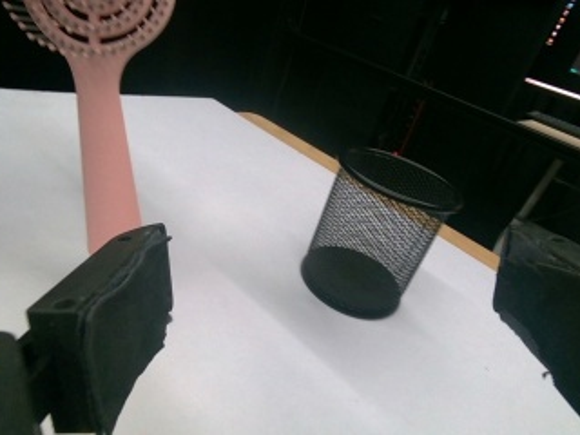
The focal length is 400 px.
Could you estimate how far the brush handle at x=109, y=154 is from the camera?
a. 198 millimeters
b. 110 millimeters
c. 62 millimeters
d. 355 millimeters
a
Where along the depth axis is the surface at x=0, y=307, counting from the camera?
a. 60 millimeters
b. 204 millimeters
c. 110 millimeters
b
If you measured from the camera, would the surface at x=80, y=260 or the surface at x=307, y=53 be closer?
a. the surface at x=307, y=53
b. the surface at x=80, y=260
b
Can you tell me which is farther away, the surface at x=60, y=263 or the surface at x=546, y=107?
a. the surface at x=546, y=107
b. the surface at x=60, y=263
a
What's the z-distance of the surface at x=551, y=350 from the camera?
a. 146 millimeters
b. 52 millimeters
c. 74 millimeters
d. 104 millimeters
c
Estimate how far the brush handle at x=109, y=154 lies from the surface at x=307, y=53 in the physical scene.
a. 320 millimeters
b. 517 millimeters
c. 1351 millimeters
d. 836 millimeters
c
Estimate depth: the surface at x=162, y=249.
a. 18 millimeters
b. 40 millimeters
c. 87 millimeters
c
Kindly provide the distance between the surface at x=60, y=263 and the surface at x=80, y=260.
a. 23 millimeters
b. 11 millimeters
b
